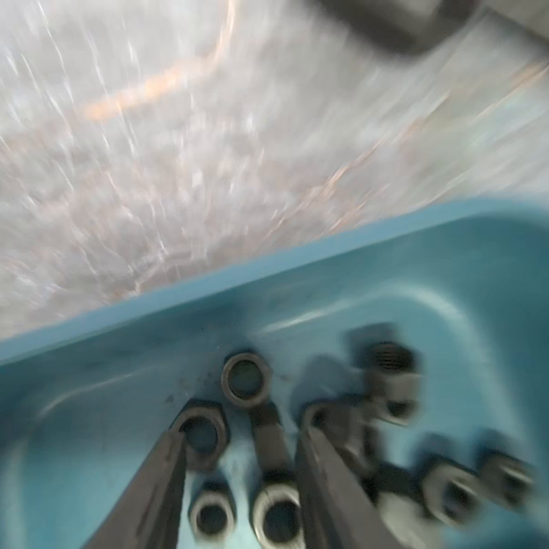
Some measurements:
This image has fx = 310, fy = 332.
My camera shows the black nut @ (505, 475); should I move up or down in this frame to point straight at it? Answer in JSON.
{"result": "down"}
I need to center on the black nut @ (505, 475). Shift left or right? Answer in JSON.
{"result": "right"}
